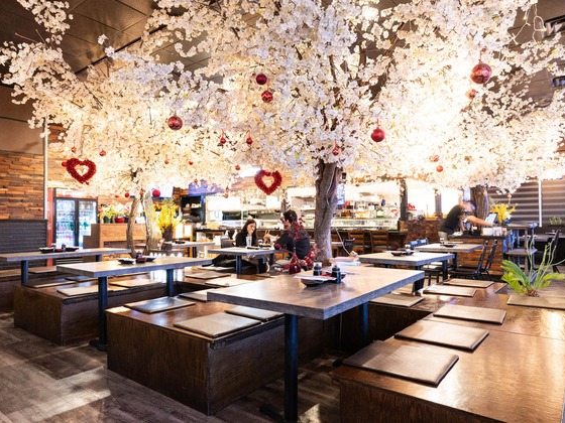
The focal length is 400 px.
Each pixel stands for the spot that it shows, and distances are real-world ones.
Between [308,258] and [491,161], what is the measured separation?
243 inches

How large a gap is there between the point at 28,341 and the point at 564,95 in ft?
32.3

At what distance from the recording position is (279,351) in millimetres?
3251

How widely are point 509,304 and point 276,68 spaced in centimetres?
276

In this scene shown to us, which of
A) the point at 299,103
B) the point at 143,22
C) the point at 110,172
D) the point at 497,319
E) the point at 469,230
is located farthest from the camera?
the point at 469,230

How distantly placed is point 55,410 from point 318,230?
2.66 m

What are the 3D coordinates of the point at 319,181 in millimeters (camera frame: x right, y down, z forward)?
(381, -306, 4131)

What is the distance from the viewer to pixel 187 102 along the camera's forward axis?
3.67 m

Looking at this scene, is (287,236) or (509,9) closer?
(509,9)

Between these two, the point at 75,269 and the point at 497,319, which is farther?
the point at 75,269

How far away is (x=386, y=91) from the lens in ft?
11.6

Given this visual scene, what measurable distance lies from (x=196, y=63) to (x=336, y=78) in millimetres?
4056

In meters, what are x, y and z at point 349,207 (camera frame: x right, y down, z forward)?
(2.07, -0.11, 12.32)

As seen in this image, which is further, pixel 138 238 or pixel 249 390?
pixel 138 238

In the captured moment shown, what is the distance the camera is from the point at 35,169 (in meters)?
8.79

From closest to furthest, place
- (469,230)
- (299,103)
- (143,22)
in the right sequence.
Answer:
(299,103) → (143,22) → (469,230)

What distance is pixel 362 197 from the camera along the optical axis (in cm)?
1195

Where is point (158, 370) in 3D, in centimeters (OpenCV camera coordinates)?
(-90, 116, 294)

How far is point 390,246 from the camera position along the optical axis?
31.2 ft

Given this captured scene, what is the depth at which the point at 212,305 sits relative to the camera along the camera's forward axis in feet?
11.8

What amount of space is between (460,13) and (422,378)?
2.72 m

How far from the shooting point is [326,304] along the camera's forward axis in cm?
210

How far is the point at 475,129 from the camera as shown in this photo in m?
5.67
